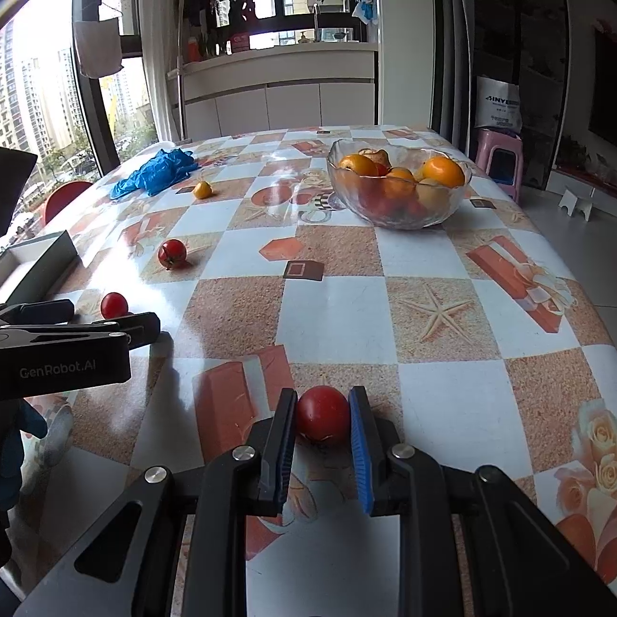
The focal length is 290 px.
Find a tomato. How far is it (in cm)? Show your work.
Location: (323, 420)
Edge pixels: (323, 385), (323, 443)
Span in pixels = 443 − 385 = 58 px
Real span ≈ 2.3 cm
Distance from the camera = focal length × real span / span in pixels = 290 × 2.3 / 58 = 11.5 cm
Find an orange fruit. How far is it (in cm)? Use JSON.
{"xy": [442, 170], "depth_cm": 19.6}
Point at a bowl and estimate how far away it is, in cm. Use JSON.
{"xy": [389, 202], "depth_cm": 19.2}
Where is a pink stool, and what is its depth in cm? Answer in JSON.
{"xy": [500, 153], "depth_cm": 118.2}
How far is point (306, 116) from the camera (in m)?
1.268
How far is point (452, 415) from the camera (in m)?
0.121
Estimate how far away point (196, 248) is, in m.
0.220
